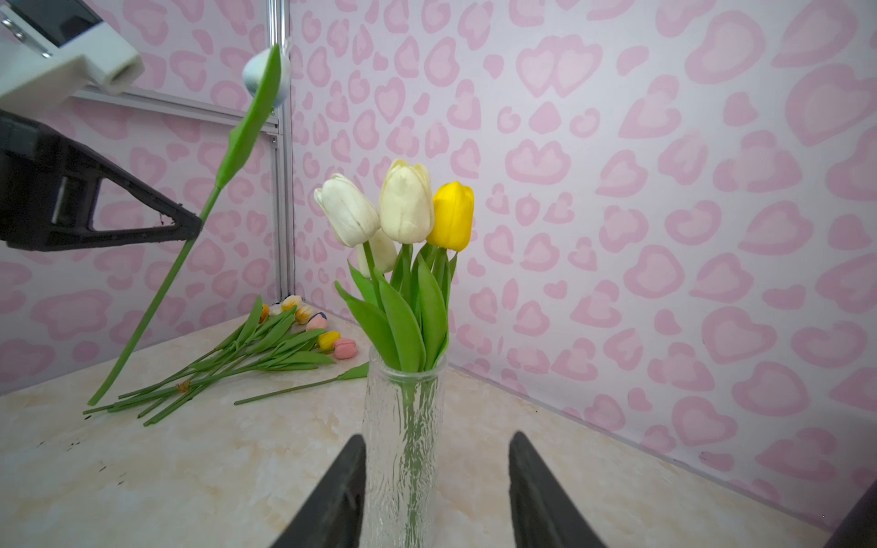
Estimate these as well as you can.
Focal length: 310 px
Of the vase and the white tulip near (351, 213), which has the smaller depth?

The nearer to the camera, of the vase and the white tulip near (351, 213), is the white tulip.

What gripper opening do I need for the white tulip near (351, 213) (inches)?

Measured across, the white tulip near (351, 213) comes to 1.1 inches.

